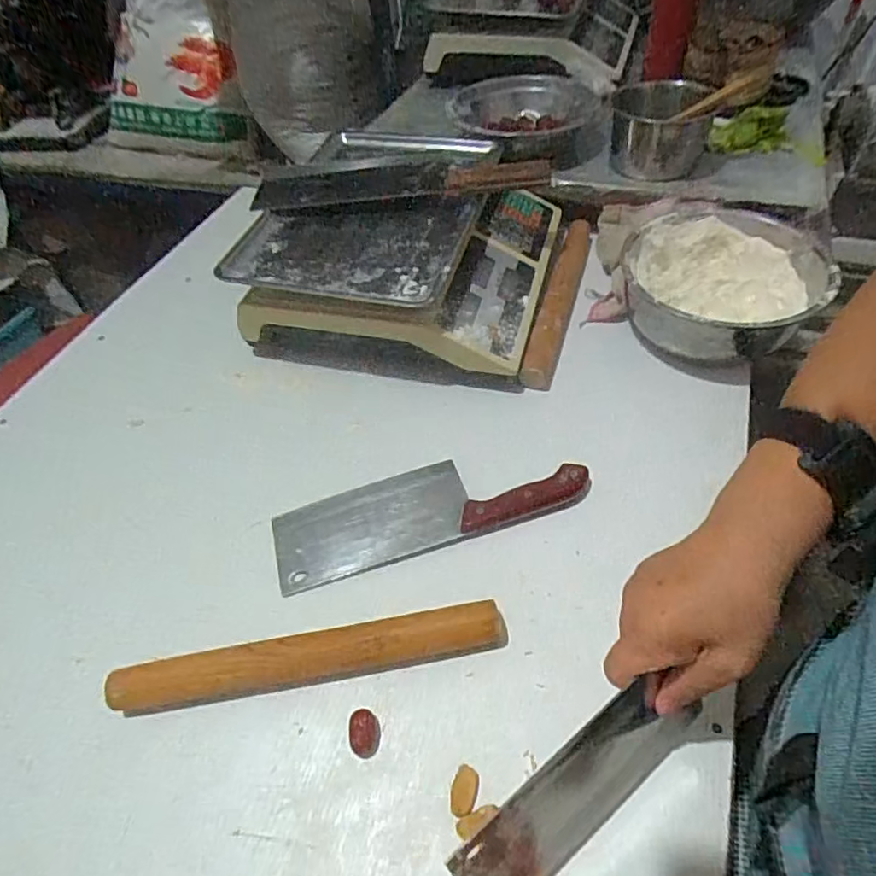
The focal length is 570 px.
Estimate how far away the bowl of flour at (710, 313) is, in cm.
61.3
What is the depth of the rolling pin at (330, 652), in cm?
42.8
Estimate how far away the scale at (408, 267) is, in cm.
67.9
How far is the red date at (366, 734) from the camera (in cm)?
40.0
